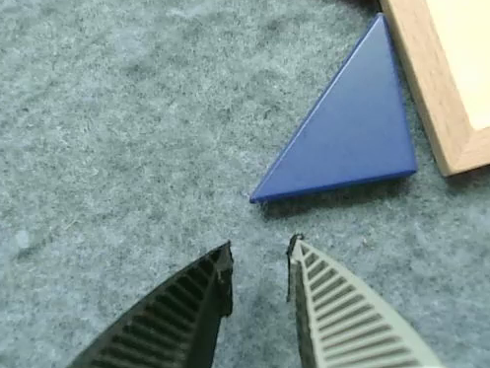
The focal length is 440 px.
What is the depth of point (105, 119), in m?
0.15
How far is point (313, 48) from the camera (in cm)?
13.8
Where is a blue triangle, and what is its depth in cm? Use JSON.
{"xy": [351, 139], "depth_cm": 12.5}
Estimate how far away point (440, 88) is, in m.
0.12
